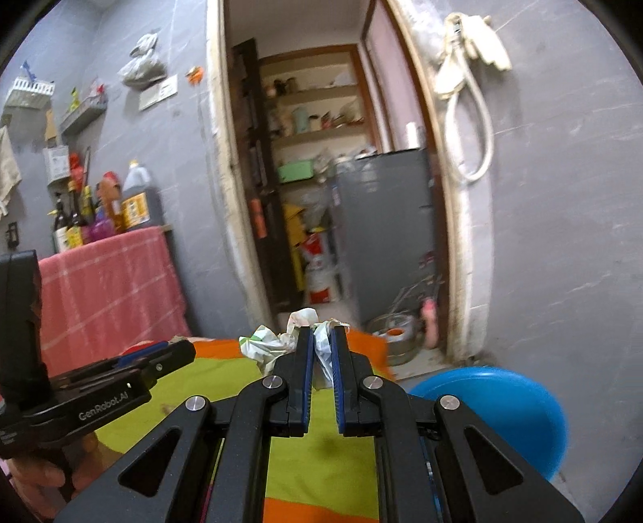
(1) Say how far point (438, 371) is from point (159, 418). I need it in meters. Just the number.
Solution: 0.969
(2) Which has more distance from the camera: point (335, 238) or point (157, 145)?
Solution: point (335, 238)
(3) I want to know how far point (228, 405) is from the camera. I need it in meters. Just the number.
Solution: 0.067
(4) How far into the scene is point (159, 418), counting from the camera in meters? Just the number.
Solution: 0.219
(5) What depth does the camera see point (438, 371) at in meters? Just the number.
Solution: 0.862
